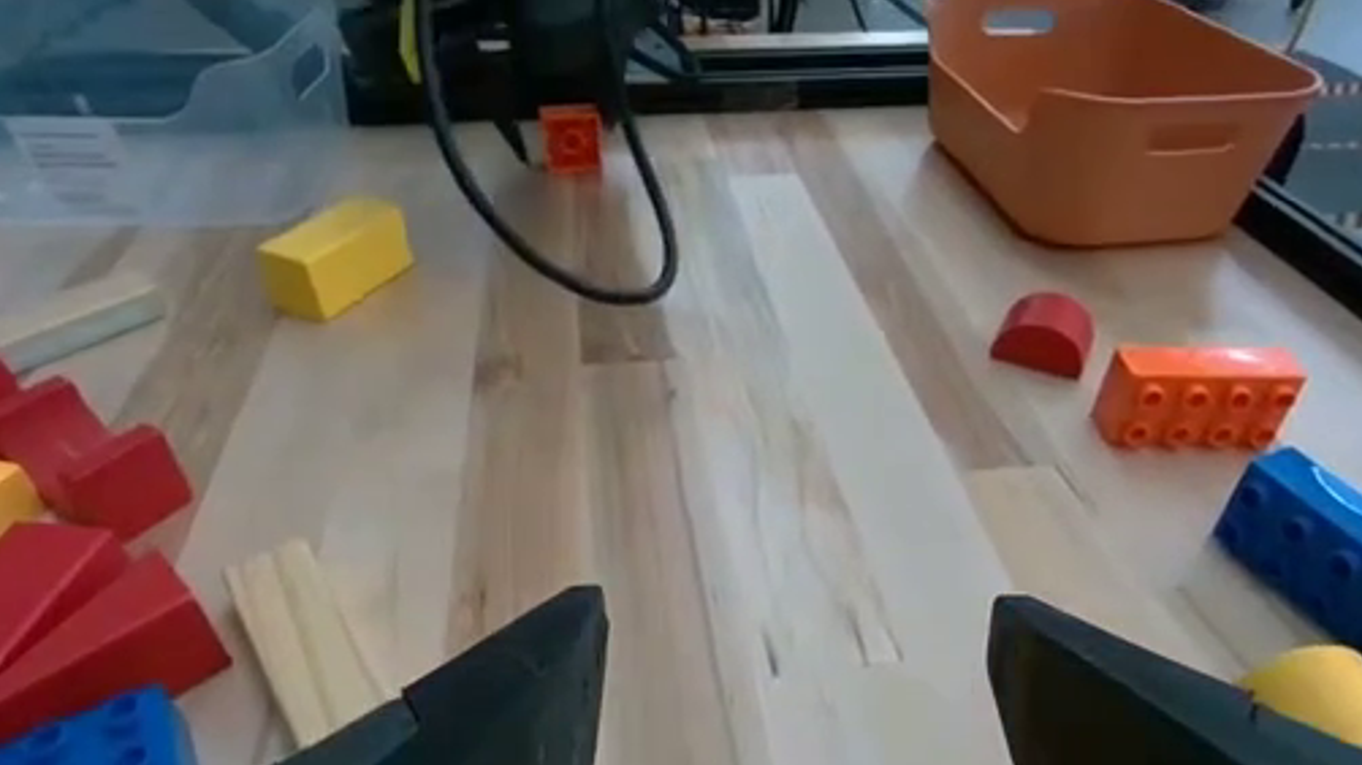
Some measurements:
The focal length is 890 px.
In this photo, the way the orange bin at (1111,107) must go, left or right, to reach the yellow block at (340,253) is left.
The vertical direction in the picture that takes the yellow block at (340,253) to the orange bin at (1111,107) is up.
